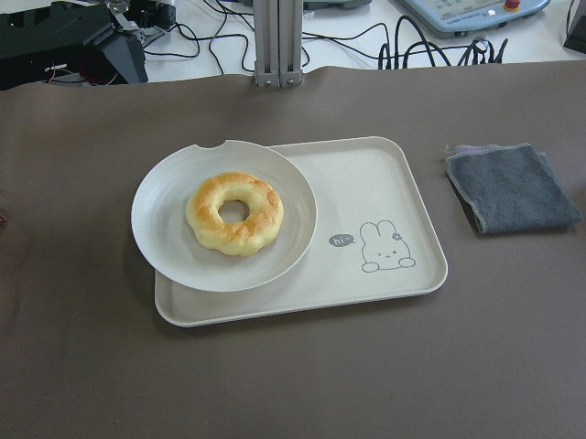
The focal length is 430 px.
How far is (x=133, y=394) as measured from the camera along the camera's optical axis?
0.389 metres

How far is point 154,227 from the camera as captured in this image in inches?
18.35

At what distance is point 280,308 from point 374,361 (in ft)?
0.345

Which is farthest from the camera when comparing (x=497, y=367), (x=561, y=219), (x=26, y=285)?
(x=561, y=219)

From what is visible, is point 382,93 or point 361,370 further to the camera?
point 382,93

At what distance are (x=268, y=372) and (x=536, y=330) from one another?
0.271 m

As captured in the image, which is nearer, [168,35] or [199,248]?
[199,248]

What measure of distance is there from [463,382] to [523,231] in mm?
200

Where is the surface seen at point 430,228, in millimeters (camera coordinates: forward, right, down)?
(483, 156, 7)

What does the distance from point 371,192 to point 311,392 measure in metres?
0.246

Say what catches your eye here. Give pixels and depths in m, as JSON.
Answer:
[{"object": "doughnut", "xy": [233, 213], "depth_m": 0.487}]

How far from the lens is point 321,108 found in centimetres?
60.5

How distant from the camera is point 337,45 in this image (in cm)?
86.1

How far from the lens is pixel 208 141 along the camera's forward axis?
1.855 ft

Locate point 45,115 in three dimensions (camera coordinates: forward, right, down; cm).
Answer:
(58.6, -34.2, -14.7)

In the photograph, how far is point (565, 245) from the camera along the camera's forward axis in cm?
48.5

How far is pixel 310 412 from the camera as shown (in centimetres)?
38.3

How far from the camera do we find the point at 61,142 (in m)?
0.561
